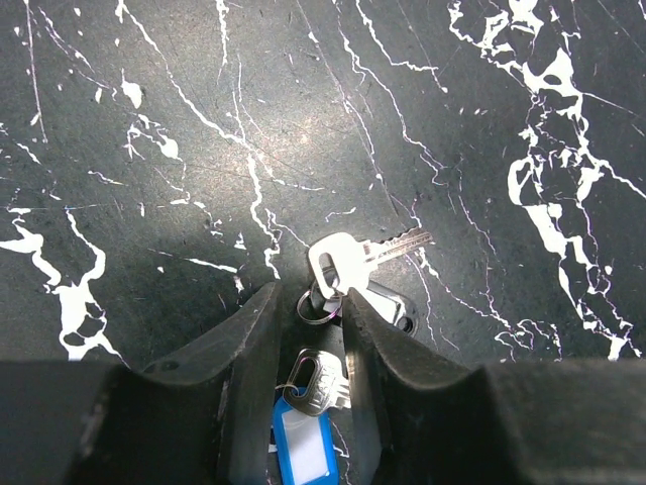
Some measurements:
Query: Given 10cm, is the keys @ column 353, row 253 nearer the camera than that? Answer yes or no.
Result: no
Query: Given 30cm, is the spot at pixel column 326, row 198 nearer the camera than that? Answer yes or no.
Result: yes
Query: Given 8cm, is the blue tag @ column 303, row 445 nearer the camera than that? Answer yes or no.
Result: no
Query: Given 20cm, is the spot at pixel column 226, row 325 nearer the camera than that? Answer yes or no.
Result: yes
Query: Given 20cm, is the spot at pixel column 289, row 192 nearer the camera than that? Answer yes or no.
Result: yes
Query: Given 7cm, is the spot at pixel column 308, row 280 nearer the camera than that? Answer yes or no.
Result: no
